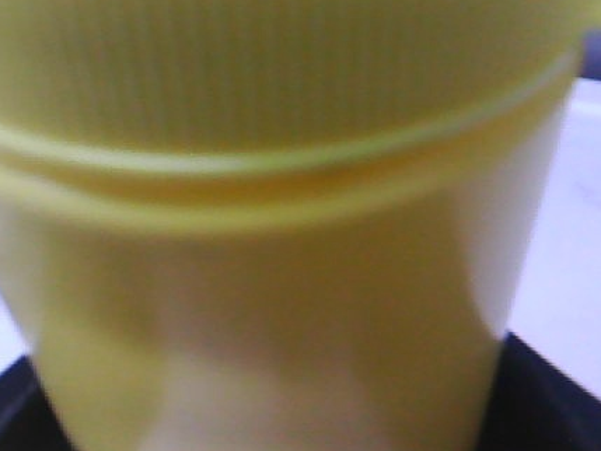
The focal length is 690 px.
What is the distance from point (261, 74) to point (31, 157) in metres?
0.02

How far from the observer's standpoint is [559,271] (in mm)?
239

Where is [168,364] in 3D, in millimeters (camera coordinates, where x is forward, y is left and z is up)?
(68, 13, -14)

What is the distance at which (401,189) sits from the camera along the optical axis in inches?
2.50

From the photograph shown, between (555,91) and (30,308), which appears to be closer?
(30,308)

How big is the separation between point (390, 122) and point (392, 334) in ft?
0.07

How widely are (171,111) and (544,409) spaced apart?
0.199 ft

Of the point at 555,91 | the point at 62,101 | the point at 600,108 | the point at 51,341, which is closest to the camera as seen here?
the point at 62,101

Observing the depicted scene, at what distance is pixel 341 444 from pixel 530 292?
0.553 ft

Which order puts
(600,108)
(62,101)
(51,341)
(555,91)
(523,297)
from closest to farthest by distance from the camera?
1. (62,101)
2. (51,341)
3. (555,91)
4. (523,297)
5. (600,108)

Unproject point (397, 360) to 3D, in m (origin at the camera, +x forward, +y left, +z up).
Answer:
(0.073, -0.010, -0.014)

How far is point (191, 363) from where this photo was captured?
68 mm

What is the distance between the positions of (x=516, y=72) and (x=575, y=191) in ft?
0.59

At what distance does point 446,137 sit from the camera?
6.8 cm

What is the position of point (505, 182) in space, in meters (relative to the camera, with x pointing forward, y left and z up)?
(0.100, -0.029, 0.006)

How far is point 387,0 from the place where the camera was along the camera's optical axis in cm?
5.3

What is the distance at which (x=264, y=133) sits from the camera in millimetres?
56

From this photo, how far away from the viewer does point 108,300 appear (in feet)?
0.21

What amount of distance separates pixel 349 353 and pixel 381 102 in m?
0.03

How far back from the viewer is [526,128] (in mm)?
107

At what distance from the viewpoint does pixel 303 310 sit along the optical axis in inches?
2.52

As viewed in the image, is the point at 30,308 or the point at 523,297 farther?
the point at 523,297

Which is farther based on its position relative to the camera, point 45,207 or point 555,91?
point 555,91
